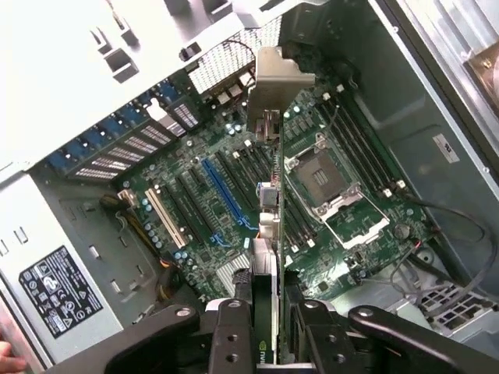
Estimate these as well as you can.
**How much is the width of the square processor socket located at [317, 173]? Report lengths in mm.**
about 48 millimetres

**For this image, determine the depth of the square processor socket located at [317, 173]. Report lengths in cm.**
about 39.8 centimetres

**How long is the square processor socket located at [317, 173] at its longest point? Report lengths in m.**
about 0.069 metres

